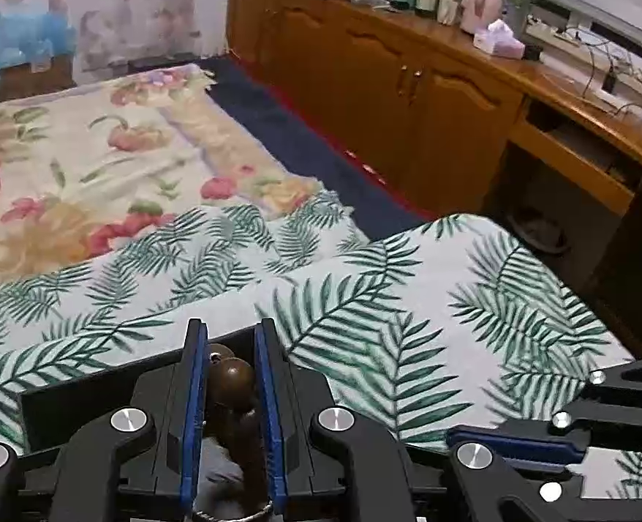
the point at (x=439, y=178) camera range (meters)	1.45
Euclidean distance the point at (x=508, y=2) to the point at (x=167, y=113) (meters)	1.25
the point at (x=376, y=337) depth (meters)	0.31
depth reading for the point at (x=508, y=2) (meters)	1.33
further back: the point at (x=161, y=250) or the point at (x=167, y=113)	point at (x=167, y=113)
